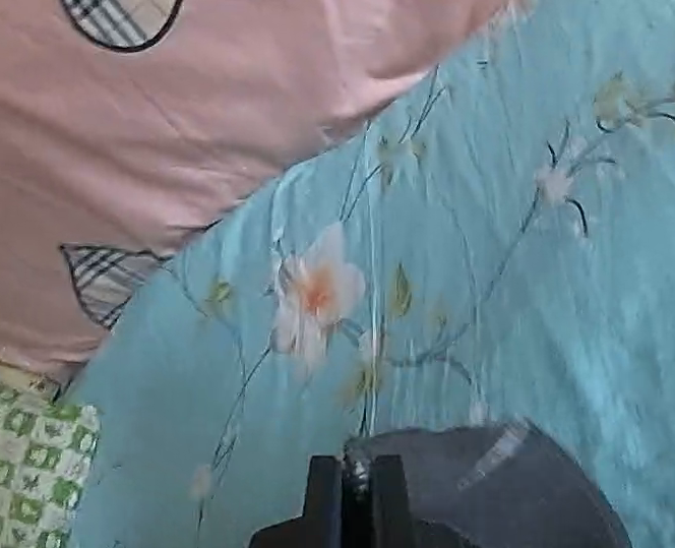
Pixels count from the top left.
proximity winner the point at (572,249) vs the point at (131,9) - The point at (572,249).
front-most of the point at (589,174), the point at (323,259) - The point at (589,174).
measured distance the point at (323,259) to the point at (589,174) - 223 mm.
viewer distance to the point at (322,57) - 449 mm.
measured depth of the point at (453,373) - 284 mm.
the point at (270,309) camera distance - 480 mm.
